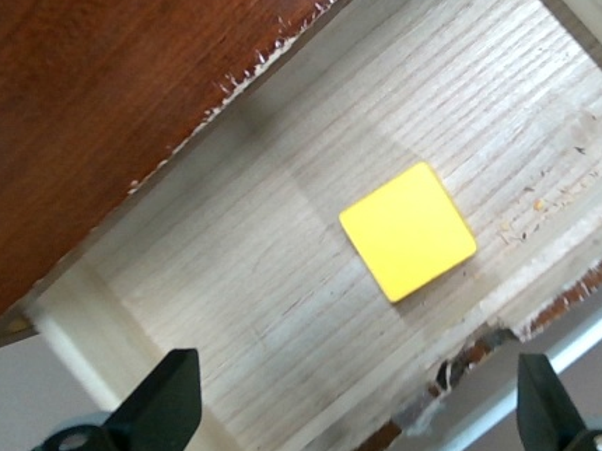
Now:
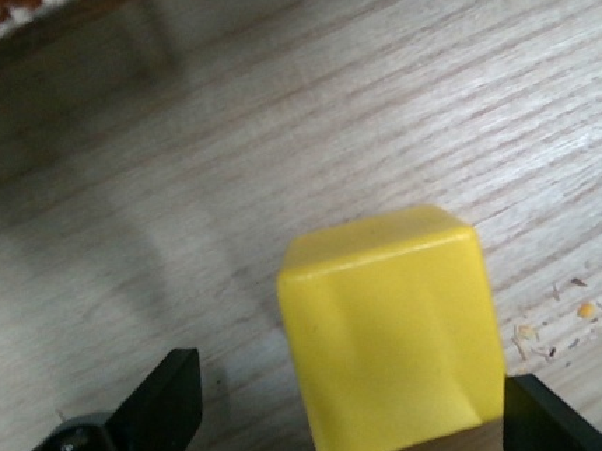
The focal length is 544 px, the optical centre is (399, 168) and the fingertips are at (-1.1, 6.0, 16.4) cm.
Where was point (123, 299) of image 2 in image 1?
[271, 255]
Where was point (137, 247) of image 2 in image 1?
[272, 225]
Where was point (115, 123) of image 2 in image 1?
[246, 161]
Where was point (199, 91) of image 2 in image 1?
[285, 132]
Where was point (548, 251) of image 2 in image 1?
[504, 175]
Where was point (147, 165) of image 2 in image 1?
[267, 179]
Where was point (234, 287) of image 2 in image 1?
[328, 236]
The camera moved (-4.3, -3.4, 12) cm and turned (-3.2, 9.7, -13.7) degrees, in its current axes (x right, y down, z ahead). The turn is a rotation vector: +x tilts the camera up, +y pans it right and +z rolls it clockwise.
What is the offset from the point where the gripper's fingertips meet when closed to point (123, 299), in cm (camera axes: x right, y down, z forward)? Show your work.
Match in image 1: (271, 255)
Lens distortion: small
Corrected for the turn = (271, 255) rotated by (3.2, -9.7, 13.7) degrees = (156, 183)
Shift in y = 183 − 299 = -116 px
Pixels from centre = 183 − 168 = 15 px
Depth = (focal length × move down − pixels from centre × move ahead) ÷ shift = (544 × (-3.4) − 15 × 12) ÷ (-116) = (-1849.6 − 180) ÷ (-116) = -2029.6 ÷ (-116) = 17.5 cm
Right of the camera = (x − centre x) × depth ÷ focal length = (123 − 399) × 17.5 ÷ 544 = -8.9 cm
Down from the camera = (y − centre y) × depth ÷ focal length = (299 − 168) × 17.5 ÷ 544 = 4.2 cm
Offset = (right, down, depth) − fingertips = (-8.9, 4.2, 17.5) − (-1.1, 6.0, 16.4) = (-7.8, -1.8, 1.1) cm
If I closed now, would that point be between the fingertips? no
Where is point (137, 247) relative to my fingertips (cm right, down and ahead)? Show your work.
Match in image 1: (272, 225)
Lens distortion: small
Corrected for the turn = (272, 225) rotated by (3.2, -9.7, 13.7) degrees = (164, 152)
Shift in y = 152 − 247 = -95 px
Pixels from centre = 152 − 168 = -16 px
Depth = (focal length × move down − pixels from centre × move ahead) ÷ shift = (544 × (-3.4) − (-16) × 12) ÷ (-95) = (-1849.6 − (-192)) ÷ (-95) = -1657.6 ÷ (-95) = 17.4 cm
Right of the camera = (x − centre x) × depth ÷ focal length = (137 − 399) × 17.4 ÷ 544 = -8.4 cm
Down from the camera = (y − centre y) × depth ÷ focal length = (247 − 168) × 17.4 ÷ 544 = 2.5 cm
Offset = (right, down, depth) − fingertips = (-8.4, 2.5, 17.4) − (-1.1, 6.0, 16.4) = (-7.3, -3.5, 1.0) cm
If I closed now, would that point be between the fingertips? no
